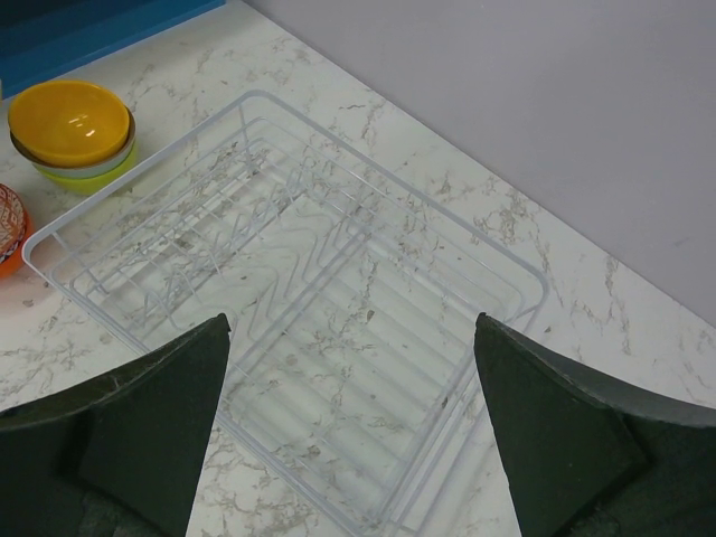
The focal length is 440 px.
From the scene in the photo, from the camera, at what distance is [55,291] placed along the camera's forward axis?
47.0 cm

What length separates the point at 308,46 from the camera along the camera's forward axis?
742 millimetres

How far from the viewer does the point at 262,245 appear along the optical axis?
1.769 ft

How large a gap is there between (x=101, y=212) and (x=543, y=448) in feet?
1.85

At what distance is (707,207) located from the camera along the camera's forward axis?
51.0cm

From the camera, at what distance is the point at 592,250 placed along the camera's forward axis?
2.055ft

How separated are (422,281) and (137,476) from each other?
0.48 metres

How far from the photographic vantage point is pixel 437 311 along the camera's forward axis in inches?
21.06

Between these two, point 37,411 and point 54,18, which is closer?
point 37,411

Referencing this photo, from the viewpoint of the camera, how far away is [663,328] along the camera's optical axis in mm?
580

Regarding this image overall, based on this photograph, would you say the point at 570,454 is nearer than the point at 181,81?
Yes

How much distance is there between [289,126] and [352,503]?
0.50m

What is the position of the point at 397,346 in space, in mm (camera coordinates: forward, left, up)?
(504, -48, -88)

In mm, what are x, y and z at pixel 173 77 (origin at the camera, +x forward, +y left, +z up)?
(654, 275, 289)

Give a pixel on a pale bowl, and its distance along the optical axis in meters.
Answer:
[34,151], 0.437 meters

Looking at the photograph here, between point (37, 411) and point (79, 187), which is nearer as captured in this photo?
point (37, 411)

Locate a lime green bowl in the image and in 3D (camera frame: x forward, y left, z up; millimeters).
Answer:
[96,181], at (483, 289, 98)

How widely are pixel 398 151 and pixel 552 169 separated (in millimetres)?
218

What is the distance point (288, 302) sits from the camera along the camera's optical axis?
1.667 feet
